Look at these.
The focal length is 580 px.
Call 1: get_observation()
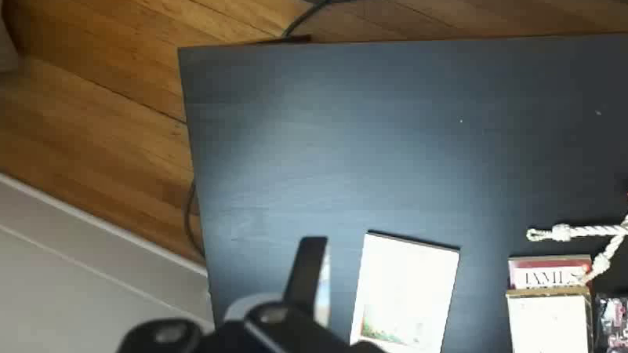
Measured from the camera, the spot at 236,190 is 86 centimeters away.
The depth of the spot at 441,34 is 114 centimeters.
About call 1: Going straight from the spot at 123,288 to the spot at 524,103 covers 106 centimeters.
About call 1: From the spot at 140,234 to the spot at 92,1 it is 57 centimeters.
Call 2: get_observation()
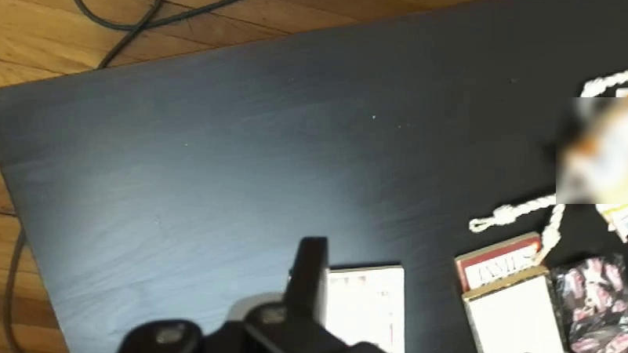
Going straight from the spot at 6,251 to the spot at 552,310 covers 97 centimeters.
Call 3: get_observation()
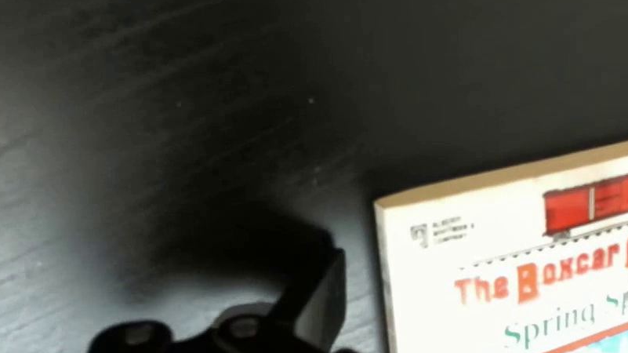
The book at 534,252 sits 16 centimeters from the camera.
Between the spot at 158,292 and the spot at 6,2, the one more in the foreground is the spot at 6,2.
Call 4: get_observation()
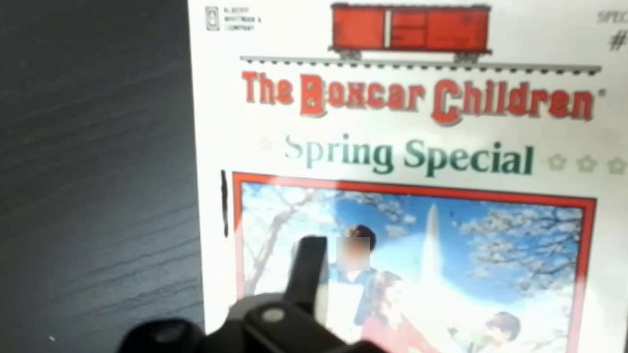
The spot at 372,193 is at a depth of 18 centimeters.
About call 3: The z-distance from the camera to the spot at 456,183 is 16 centimeters.
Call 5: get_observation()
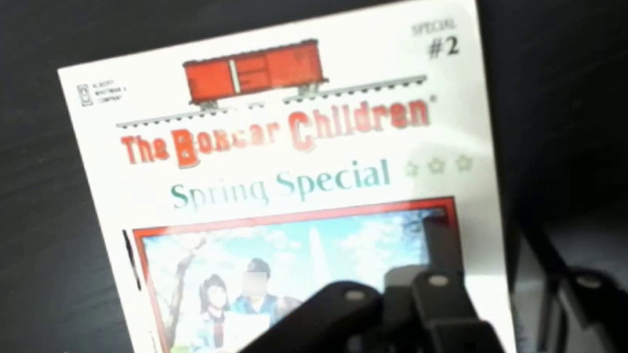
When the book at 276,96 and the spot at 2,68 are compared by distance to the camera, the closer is the book at 276,96.
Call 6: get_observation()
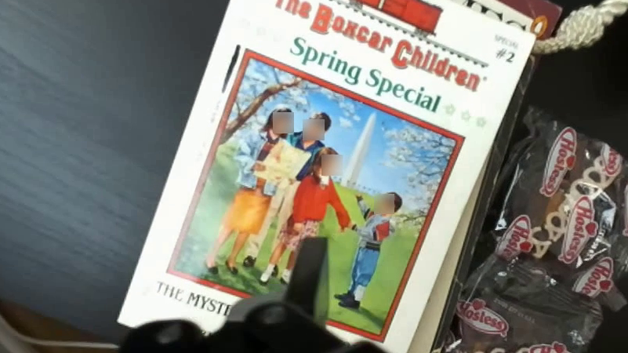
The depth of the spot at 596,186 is 30 centimeters.
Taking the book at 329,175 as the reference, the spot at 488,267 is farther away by 4 centimeters.
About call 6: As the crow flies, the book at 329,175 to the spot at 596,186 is 15 centimeters.
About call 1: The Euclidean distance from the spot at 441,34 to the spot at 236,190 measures 56 centimeters.
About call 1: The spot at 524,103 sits 71 centimeters from the camera.
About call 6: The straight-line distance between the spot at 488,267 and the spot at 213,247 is 15 centimeters.
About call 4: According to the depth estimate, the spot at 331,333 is 11 centimeters from the camera.
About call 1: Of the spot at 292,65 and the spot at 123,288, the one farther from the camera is the spot at 123,288.
